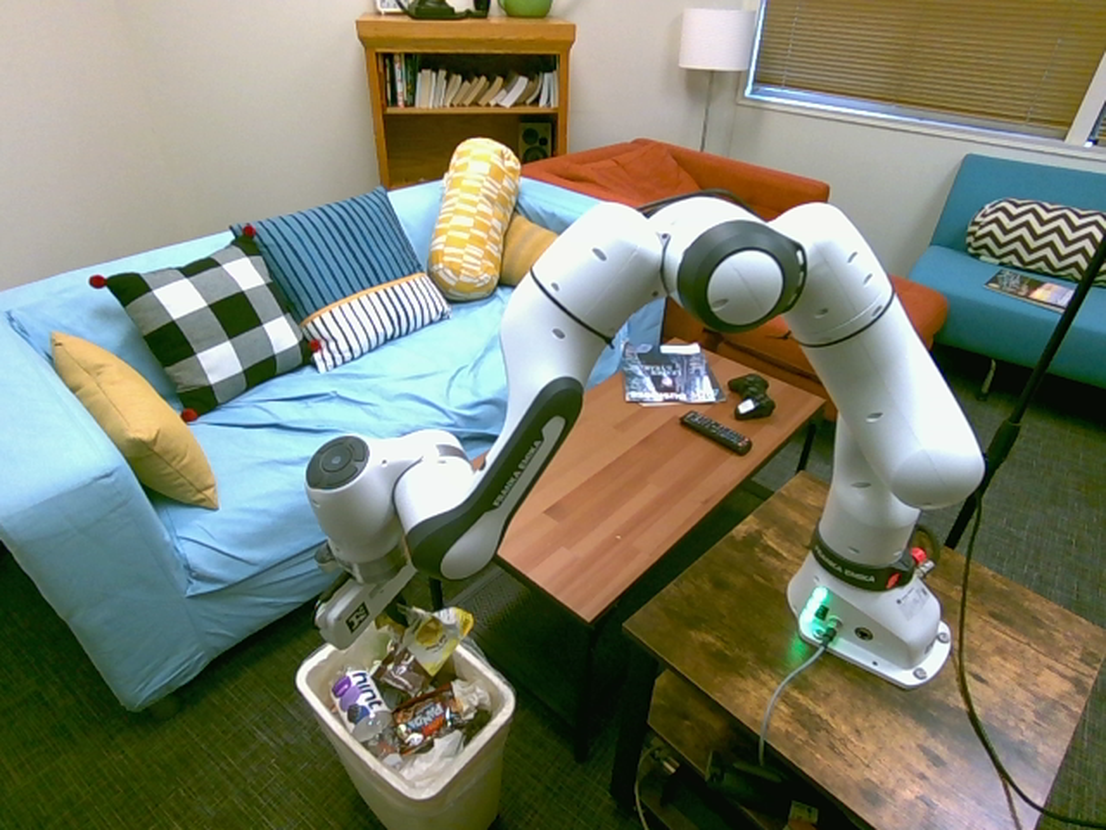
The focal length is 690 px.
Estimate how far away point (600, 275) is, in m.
0.649
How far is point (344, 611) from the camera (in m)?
0.794
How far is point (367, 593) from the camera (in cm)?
82.6
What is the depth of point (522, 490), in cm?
70.3
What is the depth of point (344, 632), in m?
0.811
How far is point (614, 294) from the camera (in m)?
0.658
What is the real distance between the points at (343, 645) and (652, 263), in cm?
56.6
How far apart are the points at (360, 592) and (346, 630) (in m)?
0.050
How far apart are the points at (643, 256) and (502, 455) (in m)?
0.234
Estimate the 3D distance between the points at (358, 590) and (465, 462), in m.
0.203
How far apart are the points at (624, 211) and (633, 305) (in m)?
0.089
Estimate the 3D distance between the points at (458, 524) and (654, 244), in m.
0.332
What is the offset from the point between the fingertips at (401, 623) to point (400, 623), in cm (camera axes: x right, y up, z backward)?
0.3, 0.8, 2.5
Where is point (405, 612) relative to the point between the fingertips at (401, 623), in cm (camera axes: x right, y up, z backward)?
1.0, 2.1, 2.4
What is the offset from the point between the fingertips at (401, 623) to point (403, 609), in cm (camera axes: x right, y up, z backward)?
0.9, 2.8, 3.1
